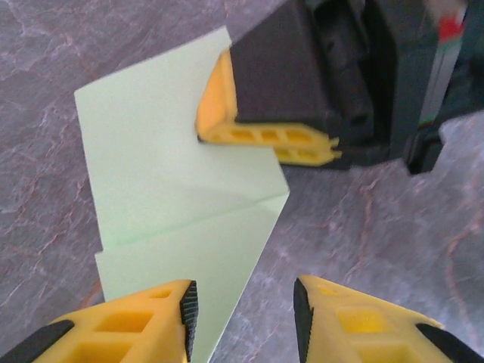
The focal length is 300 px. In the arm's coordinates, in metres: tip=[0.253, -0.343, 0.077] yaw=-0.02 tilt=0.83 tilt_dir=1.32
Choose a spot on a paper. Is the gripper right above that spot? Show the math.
Paper: pixel (189, 209)
Where the gripper would land: (226, 292)
Offset right in the image ≈ -0.016 m
Offset up in the image ≈ 0.035 m
Image right, in the arm's axes = (cos(yaw), sin(yaw)) = (cos(-0.02), sin(-0.02)) = (1.000, -0.020)
Image up, in the arm's axes = (-sin(yaw), cos(yaw)) = (0.020, 1.000)
Move = offset right · image right + offset up · image up = -0.016 · (1.000, -0.020) + 0.035 · (0.020, 1.000) = (-0.015, 0.035) m
Target = tip + move = (0.253, -0.343) + (-0.015, 0.035) = (0.238, -0.308) m
Distance to move = √((-0.015)² + 0.035²) = 0.038 m
Lined up (within 0.02 m)? 0.038 ≥ 0.02, so no
